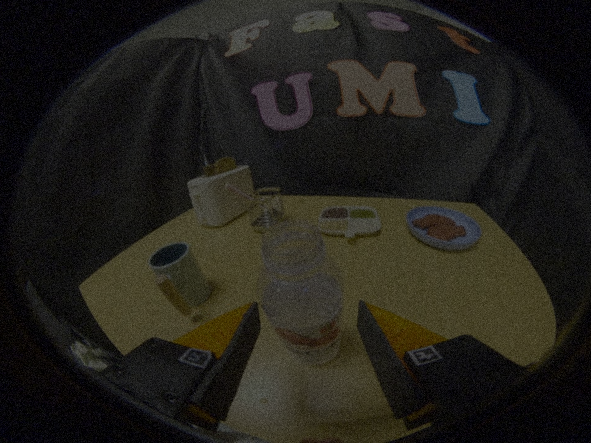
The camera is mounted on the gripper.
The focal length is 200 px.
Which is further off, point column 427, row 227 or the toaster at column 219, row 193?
the toaster at column 219, row 193
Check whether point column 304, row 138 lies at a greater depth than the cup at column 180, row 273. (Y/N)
Y
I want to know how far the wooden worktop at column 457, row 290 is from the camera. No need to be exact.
24 cm
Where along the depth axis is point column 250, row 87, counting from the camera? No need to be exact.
75 cm
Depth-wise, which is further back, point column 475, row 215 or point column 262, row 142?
point column 262, row 142
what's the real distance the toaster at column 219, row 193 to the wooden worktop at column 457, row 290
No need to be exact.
65 cm
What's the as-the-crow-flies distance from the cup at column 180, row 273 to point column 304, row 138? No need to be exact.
73 cm
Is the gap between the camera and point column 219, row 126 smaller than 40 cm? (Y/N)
N
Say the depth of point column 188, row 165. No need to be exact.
99 cm
